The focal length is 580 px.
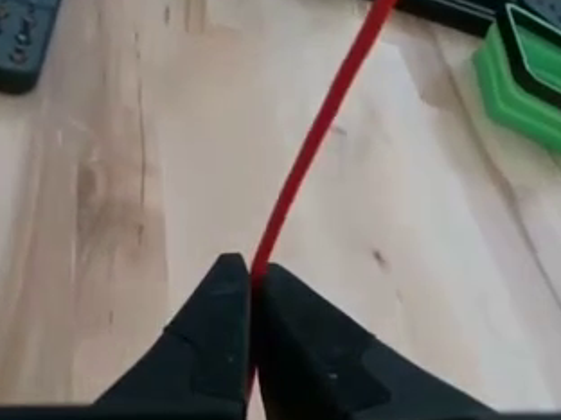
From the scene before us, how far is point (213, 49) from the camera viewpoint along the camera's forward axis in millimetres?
376

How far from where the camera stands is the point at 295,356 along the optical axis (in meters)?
0.077

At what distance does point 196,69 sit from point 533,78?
0.267 metres

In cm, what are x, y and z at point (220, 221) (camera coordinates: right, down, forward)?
(-3.2, 0.6, 29.9)

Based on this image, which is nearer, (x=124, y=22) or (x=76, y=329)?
(x=76, y=329)

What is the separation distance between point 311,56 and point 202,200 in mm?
176

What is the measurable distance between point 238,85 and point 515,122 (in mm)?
252

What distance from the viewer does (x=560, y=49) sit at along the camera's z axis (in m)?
0.555

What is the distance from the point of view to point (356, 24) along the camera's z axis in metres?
0.485

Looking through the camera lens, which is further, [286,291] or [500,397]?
[500,397]

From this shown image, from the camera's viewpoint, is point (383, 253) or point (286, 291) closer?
point (286, 291)

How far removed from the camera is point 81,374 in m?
0.222

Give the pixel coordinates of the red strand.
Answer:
(335, 97)

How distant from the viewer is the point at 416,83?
475 mm

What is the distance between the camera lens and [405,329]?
322 mm

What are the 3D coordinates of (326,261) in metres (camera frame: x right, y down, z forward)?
(0.023, 0.027, 0.321)

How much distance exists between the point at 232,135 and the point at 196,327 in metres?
0.271

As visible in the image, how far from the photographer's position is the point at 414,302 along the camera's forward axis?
1.105 ft
